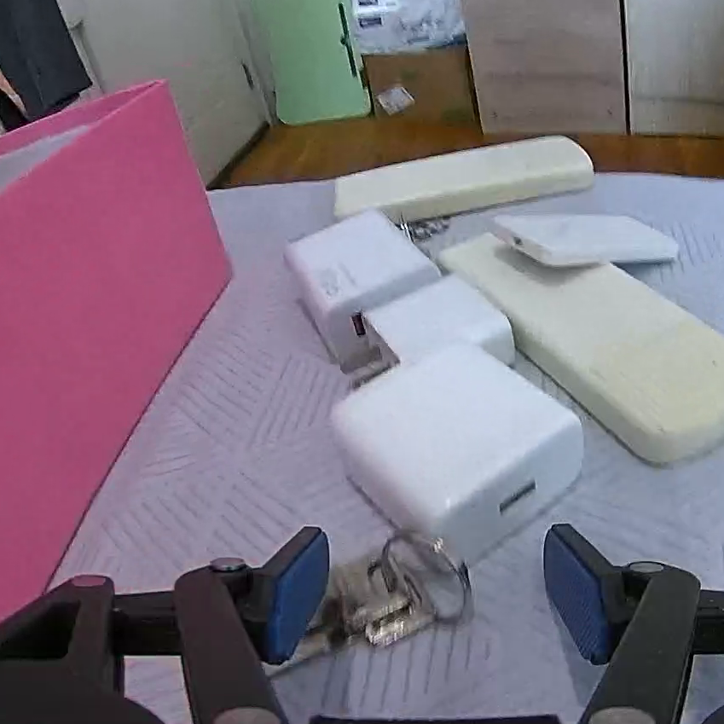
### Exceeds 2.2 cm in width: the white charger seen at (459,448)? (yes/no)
Yes.

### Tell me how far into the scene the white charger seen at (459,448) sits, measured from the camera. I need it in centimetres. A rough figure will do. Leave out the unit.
16

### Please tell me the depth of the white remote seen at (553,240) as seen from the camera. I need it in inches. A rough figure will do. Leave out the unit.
9

